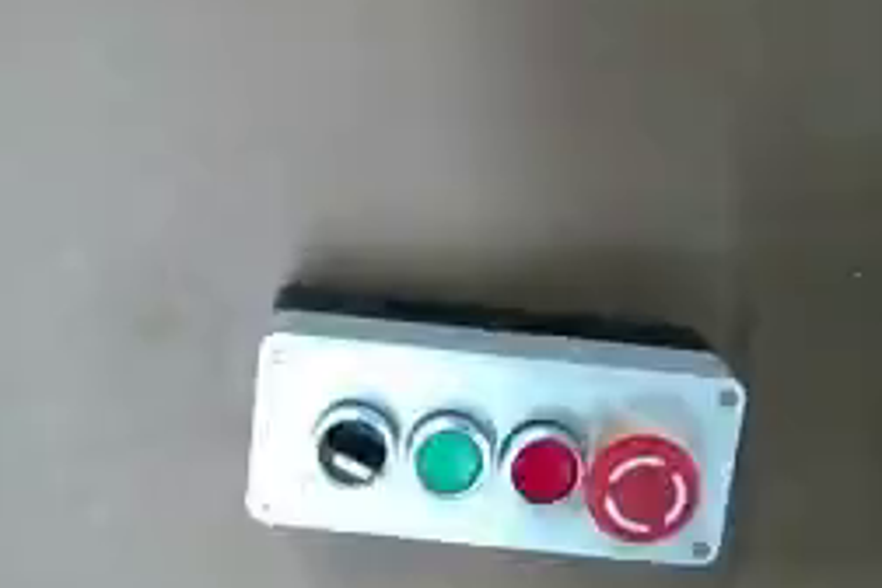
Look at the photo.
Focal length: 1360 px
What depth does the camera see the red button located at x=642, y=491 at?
Depth: 45.7 cm.
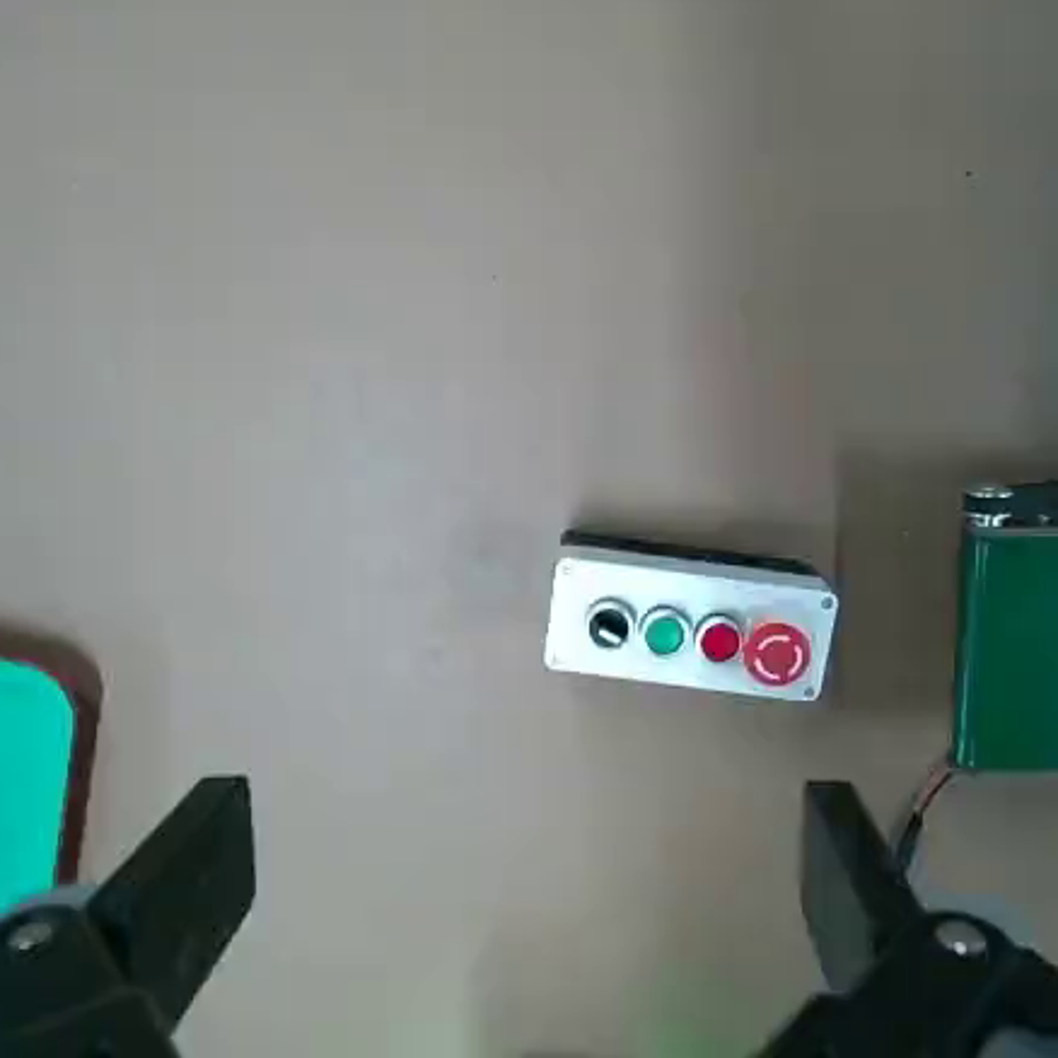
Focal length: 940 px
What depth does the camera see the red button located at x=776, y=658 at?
Depth: 54.5 cm.
